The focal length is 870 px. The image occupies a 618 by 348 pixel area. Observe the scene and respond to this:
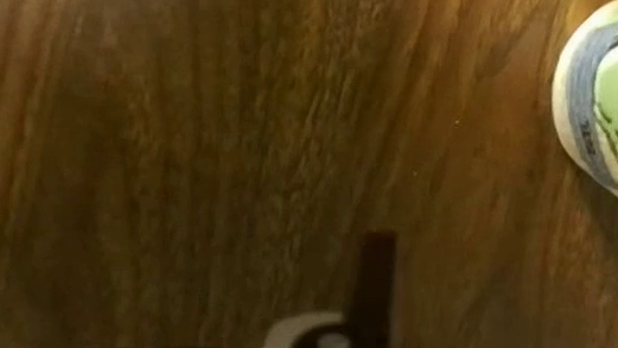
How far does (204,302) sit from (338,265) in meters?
0.040

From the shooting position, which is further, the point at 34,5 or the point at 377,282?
the point at 34,5

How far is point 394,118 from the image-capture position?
25.4 centimetres

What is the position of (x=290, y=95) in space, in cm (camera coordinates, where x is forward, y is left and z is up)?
(24.7, 0.5, 2.2)

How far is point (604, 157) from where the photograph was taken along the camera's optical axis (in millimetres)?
230

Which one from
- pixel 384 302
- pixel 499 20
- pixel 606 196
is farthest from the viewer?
pixel 606 196

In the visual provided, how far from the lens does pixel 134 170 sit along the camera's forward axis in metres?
0.245

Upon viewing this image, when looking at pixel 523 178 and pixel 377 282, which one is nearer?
pixel 377 282

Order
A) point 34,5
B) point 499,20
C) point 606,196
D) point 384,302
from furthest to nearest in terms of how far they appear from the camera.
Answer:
point 606,196
point 499,20
point 34,5
point 384,302

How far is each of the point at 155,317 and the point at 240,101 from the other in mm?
66

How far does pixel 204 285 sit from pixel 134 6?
80 mm

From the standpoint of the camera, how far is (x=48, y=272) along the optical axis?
248mm

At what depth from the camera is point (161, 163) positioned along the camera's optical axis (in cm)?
24.5

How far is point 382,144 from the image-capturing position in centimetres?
25.6

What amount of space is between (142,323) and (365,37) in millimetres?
102

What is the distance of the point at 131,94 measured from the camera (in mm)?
239

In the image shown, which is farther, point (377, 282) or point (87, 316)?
point (87, 316)

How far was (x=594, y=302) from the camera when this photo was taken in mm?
283

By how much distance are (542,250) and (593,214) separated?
0.021 m

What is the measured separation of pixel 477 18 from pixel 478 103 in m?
0.026

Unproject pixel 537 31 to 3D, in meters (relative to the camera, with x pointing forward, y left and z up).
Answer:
(0.255, -0.069, 0.043)

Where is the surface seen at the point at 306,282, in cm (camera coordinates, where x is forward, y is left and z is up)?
(26.2, 0.0, -3.2)

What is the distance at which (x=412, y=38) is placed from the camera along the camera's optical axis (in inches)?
9.80
